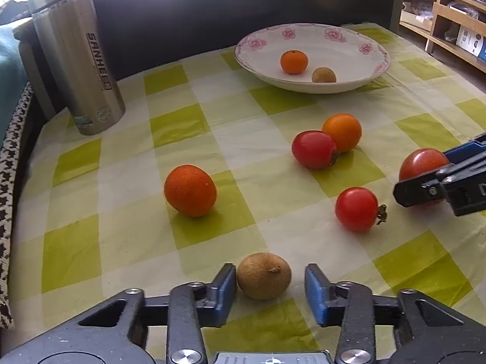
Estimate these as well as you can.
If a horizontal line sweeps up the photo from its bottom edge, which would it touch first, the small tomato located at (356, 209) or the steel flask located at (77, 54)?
The small tomato.
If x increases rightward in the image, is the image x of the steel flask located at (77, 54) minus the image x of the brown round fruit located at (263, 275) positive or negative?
Negative.
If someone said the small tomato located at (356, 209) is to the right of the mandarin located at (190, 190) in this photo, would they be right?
Yes.
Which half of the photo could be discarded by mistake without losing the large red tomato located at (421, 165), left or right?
Left.
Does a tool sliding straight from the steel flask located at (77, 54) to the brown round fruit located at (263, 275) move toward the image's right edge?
Yes.
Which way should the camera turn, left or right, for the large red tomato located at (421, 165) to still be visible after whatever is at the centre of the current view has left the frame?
Right.
